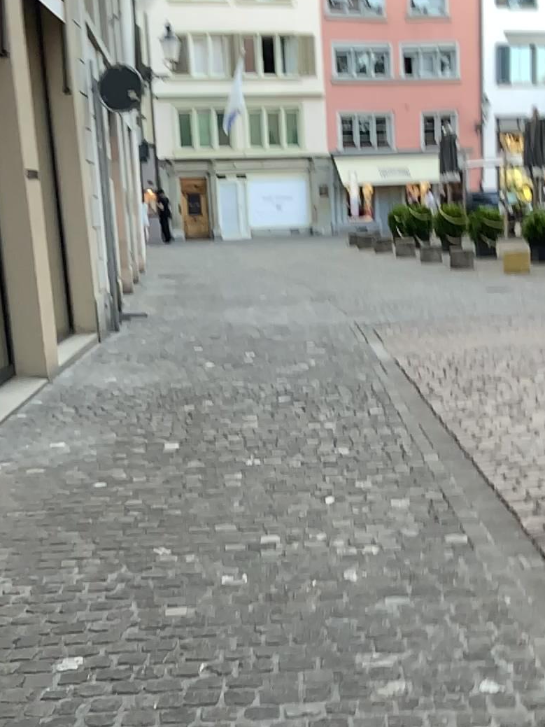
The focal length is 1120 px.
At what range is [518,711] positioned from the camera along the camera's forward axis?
2.93 meters

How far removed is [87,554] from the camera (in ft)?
14.7

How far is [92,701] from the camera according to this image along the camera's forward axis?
314cm

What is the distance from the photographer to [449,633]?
3.52 m

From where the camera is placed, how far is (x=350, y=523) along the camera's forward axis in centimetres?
470

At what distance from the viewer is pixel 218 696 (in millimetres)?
3122
